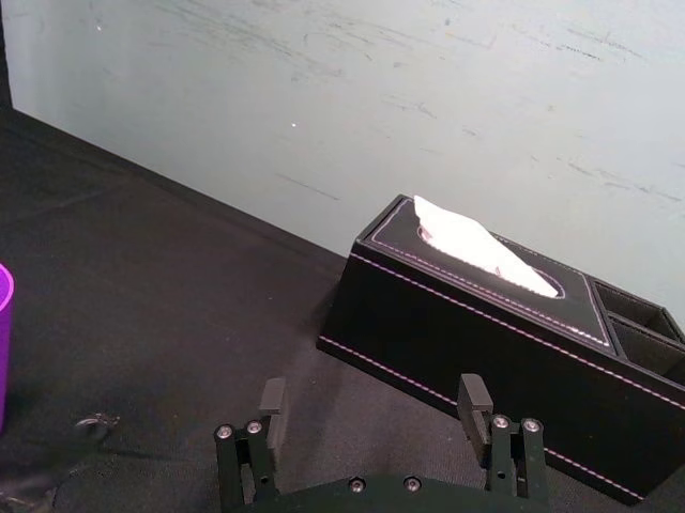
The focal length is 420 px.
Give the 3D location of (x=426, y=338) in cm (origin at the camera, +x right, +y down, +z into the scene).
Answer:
(5.3, 5.0, 27.8)

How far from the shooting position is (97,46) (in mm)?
744

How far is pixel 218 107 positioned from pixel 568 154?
54.8 centimetres

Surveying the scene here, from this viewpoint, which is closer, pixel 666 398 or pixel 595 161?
pixel 666 398

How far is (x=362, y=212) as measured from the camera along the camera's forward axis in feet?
2.272

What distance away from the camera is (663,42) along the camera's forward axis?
0.486 meters

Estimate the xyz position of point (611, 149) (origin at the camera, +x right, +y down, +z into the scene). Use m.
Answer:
(0.343, -0.148, 0.541)

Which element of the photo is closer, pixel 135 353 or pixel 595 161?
pixel 135 353

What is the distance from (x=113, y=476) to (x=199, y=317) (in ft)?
0.405

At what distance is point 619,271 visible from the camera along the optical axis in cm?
59.9

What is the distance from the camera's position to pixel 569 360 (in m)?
0.248

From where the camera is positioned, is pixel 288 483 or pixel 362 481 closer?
pixel 362 481

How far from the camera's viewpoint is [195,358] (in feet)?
0.890

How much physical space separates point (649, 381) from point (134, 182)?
0.473 m

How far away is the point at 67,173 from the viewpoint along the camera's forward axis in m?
0.418

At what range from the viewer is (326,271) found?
0.410m

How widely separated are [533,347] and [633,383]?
2.21 inches

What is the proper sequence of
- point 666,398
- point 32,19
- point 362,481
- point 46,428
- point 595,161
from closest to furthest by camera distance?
point 362,481 → point 46,428 → point 666,398 → point 595,161 → point 32,19

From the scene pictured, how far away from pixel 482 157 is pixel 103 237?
48.4cm

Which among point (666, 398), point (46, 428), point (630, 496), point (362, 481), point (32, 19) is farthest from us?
point (32, 19)

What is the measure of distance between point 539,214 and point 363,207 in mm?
265

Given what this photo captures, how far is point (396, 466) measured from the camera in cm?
24.9

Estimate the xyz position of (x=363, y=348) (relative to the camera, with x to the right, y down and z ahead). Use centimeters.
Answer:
(1.2, 6.1, 30.0)
